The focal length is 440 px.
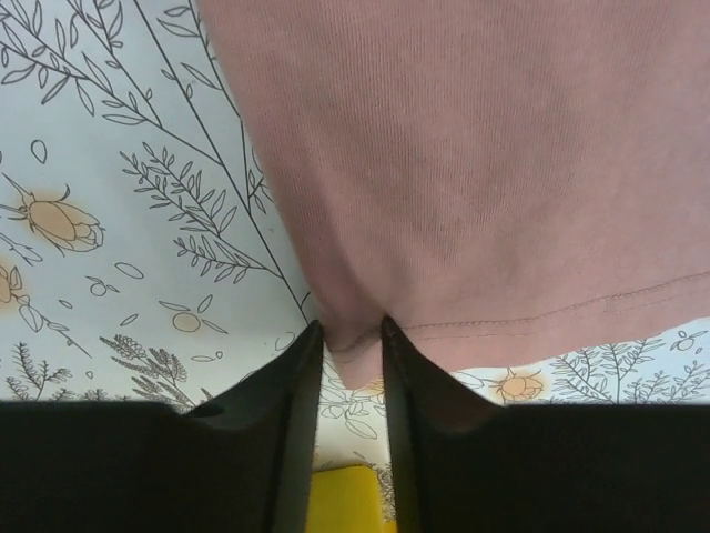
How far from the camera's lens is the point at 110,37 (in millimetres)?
92

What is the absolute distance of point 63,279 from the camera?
5.21 inches

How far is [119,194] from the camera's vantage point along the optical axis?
4.54 inches

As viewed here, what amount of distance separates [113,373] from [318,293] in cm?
8.8

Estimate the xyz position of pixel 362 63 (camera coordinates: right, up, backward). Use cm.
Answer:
(0.2, 4.6, -9.7)

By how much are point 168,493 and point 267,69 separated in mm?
88

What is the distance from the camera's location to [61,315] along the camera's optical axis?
0.465 ft

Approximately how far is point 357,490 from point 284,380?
13.4 centimetres

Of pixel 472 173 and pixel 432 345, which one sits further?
pixel 432 345

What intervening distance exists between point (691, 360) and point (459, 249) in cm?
12.4

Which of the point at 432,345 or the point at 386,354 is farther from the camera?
the point at 432,345

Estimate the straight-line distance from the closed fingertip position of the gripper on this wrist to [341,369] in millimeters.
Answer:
20

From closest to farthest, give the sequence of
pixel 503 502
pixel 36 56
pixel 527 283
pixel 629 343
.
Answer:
pixel 503 502, pixel 36 56, pixel 527 283, pixel 629 343

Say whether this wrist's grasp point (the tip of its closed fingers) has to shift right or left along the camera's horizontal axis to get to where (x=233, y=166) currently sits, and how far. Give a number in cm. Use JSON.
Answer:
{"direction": "left", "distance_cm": 3.0}

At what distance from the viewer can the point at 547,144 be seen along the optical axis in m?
0.110

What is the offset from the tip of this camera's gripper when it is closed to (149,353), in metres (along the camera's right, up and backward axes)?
(-0.072, -0.010, -0.006)

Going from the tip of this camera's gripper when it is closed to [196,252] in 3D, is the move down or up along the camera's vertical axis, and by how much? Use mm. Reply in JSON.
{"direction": "up", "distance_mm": 25}

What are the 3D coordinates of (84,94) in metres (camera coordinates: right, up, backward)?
(-0.062, 0.041, -0.099)

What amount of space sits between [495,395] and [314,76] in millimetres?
145

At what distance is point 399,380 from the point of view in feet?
0.303

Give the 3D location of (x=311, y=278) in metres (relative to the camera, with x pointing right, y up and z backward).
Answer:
(-0.013, -0.002, -0.133)

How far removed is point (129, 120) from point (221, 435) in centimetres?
8.9

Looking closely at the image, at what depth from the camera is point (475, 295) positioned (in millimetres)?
142

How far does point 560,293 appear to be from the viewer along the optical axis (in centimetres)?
14.4

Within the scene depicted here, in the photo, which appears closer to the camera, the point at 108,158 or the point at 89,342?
the point at 108,158

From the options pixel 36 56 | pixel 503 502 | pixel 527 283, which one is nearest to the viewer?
pixel 503 502

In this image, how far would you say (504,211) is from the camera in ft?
0.398
